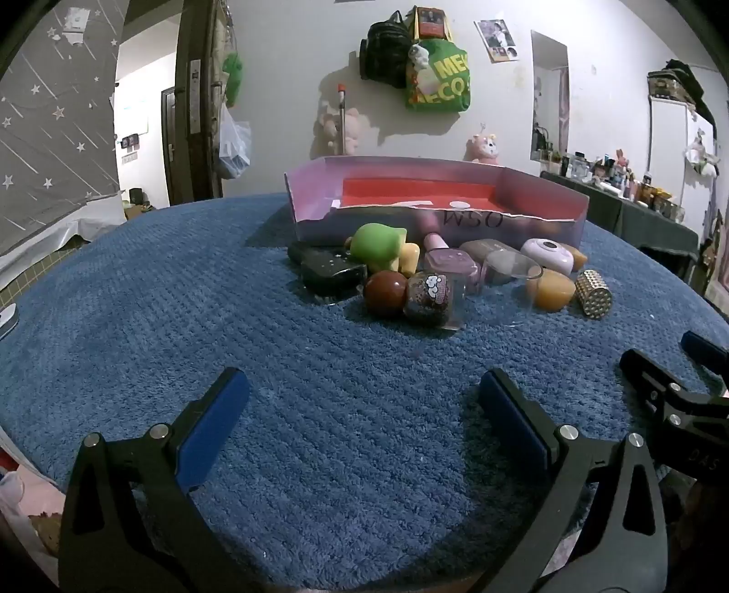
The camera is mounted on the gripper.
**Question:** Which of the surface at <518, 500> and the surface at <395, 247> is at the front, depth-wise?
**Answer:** The surface at <518, 500>.

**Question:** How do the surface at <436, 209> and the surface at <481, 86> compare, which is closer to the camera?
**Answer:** The surface at <436, 209>.

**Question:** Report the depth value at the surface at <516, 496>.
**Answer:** 6 centimetres.

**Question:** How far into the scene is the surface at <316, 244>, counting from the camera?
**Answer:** 24 centimetres.

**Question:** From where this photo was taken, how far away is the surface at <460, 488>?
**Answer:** 7 centimetres.

